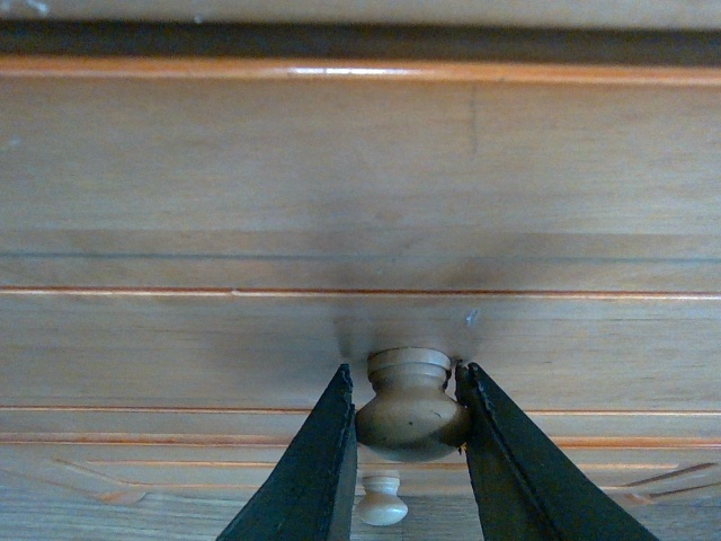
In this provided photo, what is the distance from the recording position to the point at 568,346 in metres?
0.088

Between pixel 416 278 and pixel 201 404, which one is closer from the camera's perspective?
pixel 416 278

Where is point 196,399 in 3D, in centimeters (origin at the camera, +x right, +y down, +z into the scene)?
(-4.4, 3.3, 11.8)

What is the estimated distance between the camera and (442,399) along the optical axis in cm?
8.4

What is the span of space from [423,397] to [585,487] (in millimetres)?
30

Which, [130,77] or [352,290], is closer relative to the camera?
[130,77]

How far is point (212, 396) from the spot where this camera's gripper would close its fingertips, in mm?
49

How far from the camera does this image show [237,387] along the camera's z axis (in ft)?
0.357

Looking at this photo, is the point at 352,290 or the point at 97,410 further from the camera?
the point at 97,410

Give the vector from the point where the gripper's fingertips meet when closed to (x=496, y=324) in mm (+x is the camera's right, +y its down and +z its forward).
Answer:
(16, -14, -20)

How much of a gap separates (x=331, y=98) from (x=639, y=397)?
112mm

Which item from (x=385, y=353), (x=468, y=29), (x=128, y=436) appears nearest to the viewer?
(x=468, y=29)

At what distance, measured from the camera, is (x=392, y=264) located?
6.5cm

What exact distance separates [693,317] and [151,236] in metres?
0.088

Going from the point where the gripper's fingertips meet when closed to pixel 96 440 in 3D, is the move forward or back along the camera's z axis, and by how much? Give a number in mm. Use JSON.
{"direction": "forward", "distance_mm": 58}

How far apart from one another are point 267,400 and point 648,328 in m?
0.089

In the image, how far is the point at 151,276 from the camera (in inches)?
2.63

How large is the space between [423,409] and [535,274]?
0.107ft

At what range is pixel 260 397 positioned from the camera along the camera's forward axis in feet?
0.381

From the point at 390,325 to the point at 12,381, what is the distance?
3.60 inches

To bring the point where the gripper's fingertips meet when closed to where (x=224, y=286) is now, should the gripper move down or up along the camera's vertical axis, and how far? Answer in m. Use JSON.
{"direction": "up", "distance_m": 0.021}

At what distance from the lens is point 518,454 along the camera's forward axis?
0.228 feet

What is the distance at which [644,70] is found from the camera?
0.046m

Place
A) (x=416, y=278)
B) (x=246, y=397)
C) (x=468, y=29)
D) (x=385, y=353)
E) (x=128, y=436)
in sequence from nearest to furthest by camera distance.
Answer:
(x=468, y=29) → (x=416, y=278) → (x=385, y=353) → (x=246, y=397) → (x=128, y=436)

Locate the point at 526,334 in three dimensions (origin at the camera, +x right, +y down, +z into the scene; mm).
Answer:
(31, 11, 84)

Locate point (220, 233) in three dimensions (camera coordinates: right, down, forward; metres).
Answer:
(-0.019, -0.006, 0.060)

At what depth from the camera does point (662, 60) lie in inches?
1.79
